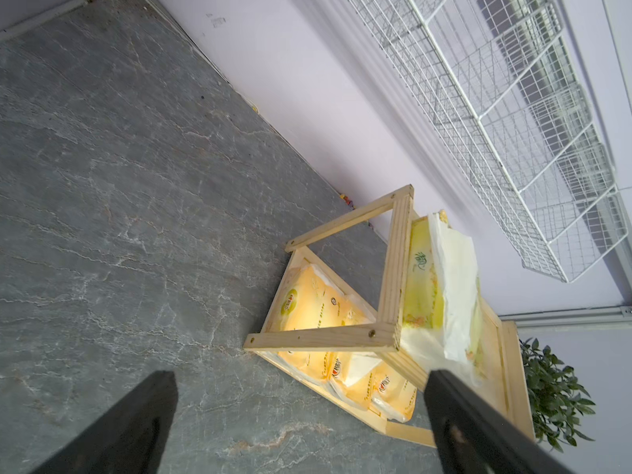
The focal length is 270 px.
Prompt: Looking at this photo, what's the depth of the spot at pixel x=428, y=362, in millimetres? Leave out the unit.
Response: 231

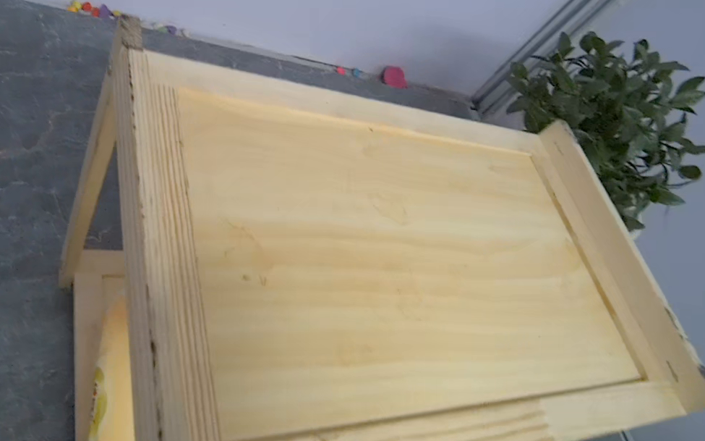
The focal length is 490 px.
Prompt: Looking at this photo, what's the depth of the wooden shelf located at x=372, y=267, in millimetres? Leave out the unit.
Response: 223

